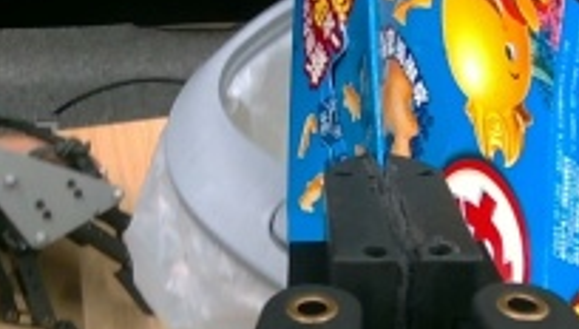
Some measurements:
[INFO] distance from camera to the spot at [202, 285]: 22.7 centimeters
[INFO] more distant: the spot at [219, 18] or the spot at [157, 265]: the spot at [219, 18]
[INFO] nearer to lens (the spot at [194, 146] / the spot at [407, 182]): the spot at [407, 182]
